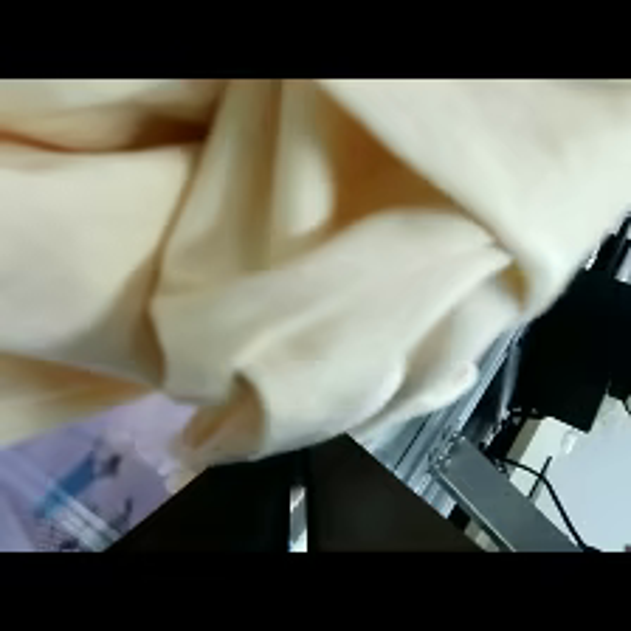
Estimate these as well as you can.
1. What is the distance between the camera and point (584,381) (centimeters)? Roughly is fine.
54 centimeters
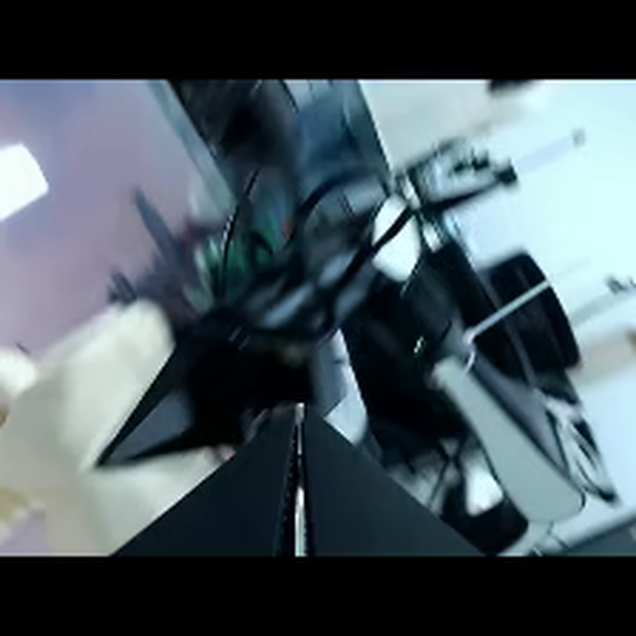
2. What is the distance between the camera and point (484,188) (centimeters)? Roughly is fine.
255 centimeters
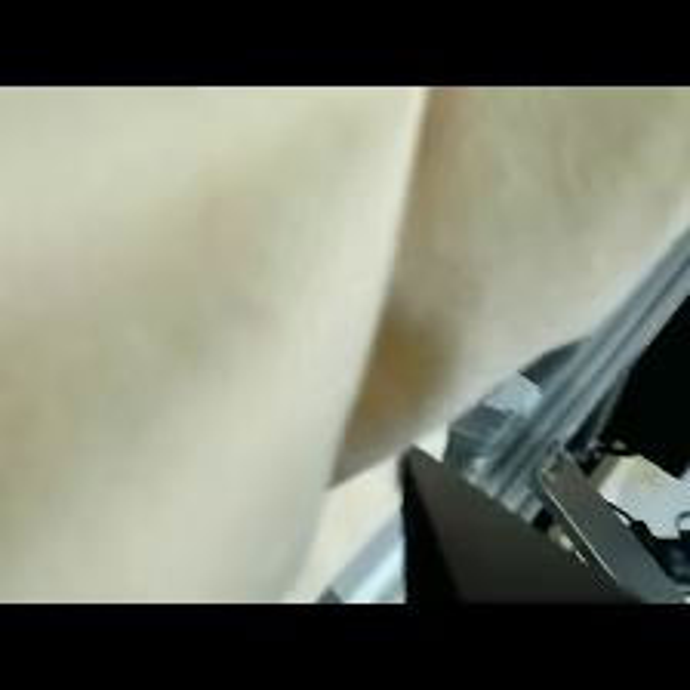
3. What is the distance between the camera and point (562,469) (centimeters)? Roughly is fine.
49 centimeters
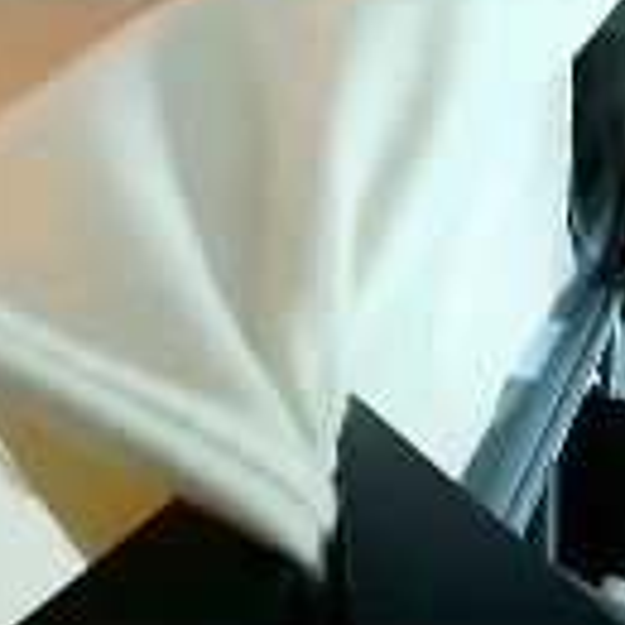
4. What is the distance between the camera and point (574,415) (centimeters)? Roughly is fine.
87 centimeters
